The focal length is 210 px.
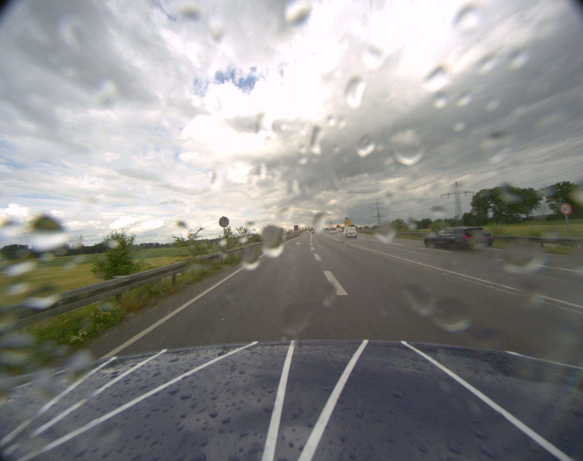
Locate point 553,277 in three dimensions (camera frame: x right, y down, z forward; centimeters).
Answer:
(796, 142, 642)

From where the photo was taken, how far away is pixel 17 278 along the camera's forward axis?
40.5 meters

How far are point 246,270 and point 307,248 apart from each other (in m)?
10.3

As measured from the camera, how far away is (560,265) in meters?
7.97

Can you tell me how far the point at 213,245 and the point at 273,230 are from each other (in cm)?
5241

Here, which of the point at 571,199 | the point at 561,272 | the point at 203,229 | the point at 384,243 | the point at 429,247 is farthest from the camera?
the point at 203,229

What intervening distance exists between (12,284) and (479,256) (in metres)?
54.3

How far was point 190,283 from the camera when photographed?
7417 mm

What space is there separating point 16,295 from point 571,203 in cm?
4474

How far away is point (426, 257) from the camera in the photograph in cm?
1114

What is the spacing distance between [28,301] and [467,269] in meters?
32.8

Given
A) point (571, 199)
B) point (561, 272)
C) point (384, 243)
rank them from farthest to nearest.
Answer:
point (384, 243), point (571, 199), point (561, 272)

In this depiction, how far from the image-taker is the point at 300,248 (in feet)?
62.7

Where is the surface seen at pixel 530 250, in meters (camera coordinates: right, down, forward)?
(13.21, 1.12, 11.72)

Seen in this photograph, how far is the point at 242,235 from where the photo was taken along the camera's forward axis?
44761 mm

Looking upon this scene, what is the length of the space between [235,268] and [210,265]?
78.6 inches

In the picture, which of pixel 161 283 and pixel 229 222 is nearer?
pixel 161 283

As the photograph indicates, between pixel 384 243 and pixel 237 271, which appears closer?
pixel 237 271

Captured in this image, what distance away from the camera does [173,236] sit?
23.7 m

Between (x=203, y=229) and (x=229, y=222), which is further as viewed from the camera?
(x=203, y=229)

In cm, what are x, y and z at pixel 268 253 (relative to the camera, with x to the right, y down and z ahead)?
(-170, 173, 1589)

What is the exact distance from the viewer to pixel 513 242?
10.4m

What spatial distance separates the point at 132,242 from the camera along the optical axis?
14.3 meters
